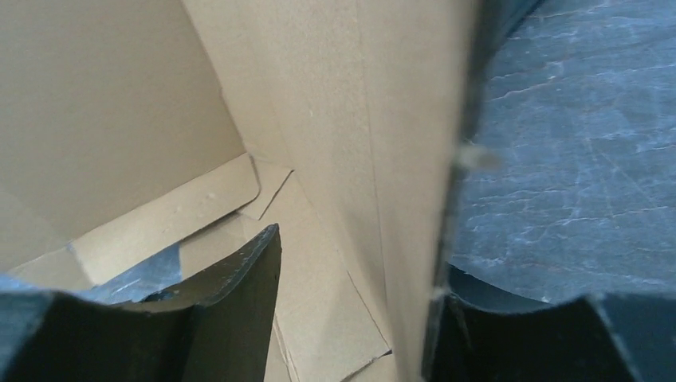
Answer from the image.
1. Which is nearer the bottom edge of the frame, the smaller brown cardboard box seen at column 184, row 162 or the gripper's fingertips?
the gripper's fingertips
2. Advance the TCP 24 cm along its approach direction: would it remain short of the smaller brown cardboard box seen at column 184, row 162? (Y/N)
N
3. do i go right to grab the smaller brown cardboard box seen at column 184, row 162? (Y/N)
N
